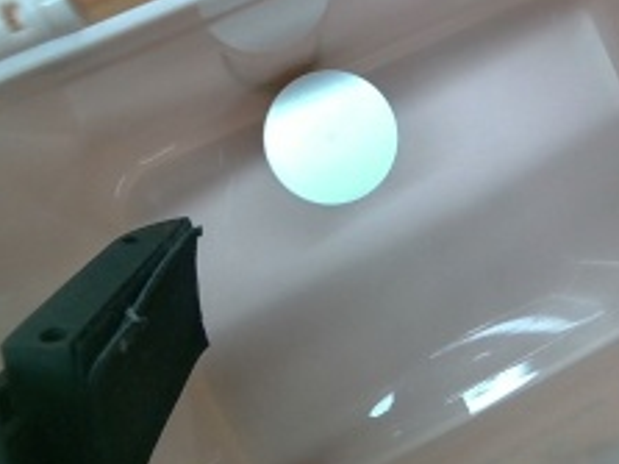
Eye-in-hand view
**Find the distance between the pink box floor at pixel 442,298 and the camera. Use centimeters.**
approx. 23.9cm

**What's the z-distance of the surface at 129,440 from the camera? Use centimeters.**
approx. 7.6cm

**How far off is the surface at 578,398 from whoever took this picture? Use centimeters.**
approx. 22.2cm

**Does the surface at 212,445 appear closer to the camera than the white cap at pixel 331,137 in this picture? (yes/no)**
no

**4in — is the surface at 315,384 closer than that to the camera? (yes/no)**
no

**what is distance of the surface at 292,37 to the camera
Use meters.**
approx. 0.179m

